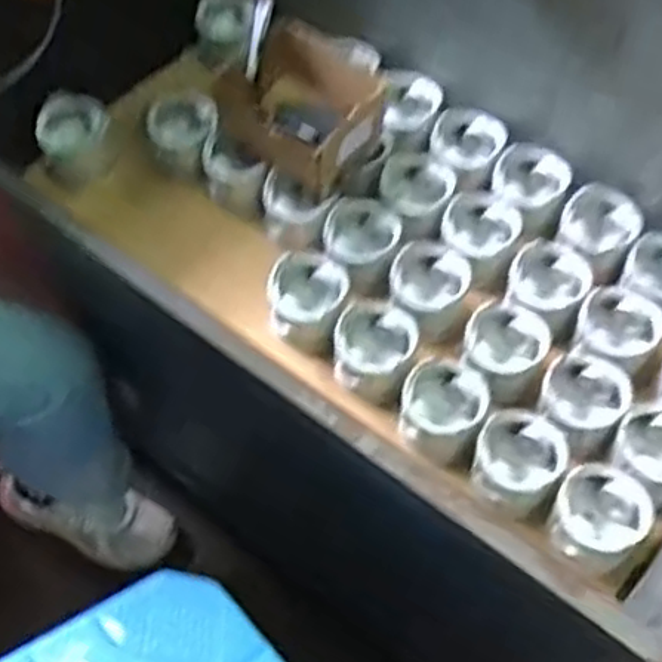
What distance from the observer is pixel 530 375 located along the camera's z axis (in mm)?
1151

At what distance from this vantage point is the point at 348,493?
1.34 m

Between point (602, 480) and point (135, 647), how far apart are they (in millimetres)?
598

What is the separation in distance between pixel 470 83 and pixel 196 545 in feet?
2.60

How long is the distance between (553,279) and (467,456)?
11.04 inches

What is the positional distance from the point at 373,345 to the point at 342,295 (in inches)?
3.08

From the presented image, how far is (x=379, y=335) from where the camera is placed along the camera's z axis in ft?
3.98

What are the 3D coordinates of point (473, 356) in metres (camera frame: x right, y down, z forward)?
(0.184, 0.033, 1.174)

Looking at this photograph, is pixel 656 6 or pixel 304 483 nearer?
pixel 656 6

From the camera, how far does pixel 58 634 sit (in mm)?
714

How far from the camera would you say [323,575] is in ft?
4.40

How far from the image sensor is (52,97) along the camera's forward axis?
130.3cm

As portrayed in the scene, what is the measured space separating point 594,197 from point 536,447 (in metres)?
0.39

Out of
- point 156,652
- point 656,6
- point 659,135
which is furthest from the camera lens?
point 659,135

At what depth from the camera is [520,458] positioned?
3.590ft

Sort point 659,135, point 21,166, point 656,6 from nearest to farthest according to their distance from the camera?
point 656,6
point 659,135
point 21,166

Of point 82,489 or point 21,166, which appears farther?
point 21,166

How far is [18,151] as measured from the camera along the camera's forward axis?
4.326 feet

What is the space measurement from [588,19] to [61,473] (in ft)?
2.84

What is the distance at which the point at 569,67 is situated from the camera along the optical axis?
1244mm

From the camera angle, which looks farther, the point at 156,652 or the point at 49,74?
the point at 49,74

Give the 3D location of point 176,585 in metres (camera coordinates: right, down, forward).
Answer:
(-0.132, 0.219, 0.778)

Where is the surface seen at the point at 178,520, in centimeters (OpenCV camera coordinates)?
(-21.7, 27.0, 129.1)
